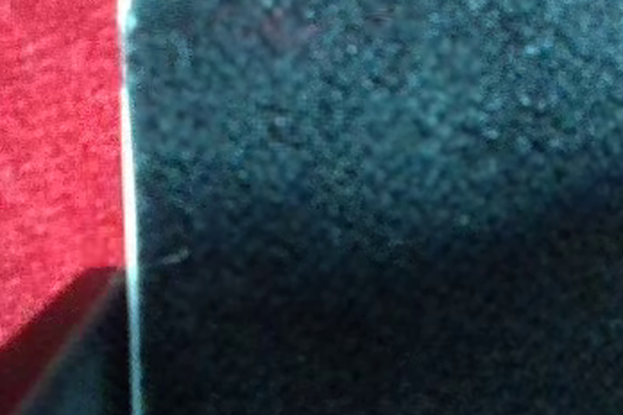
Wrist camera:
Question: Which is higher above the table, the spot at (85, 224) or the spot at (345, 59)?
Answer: The spot at (345, 59)

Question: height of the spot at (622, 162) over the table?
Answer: 5.0 centimeters

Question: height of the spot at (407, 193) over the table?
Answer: 5.1 centimeters

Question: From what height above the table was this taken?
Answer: 13.9 centimeters

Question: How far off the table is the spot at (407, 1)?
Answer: 4.7 centimeters

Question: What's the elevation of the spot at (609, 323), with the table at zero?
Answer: 5.3 centimeters

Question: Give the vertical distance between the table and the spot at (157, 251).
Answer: 5.4 centimeters

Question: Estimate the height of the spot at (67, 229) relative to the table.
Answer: 0.0 centimeters

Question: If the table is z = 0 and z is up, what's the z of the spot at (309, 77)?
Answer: 4.9 centimeters

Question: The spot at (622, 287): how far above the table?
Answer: 5.2 centimeters

